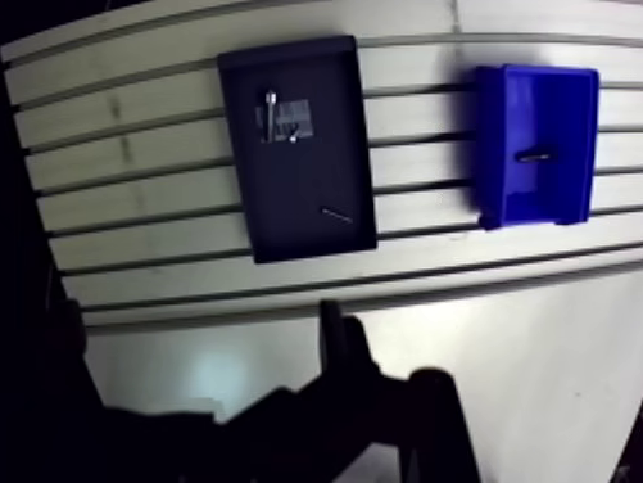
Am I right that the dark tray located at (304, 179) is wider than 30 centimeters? no
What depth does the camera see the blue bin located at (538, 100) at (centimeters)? 44.5 centimeters
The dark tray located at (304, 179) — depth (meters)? 0.483 meters
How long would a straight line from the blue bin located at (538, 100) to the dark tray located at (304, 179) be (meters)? 0.261 meters
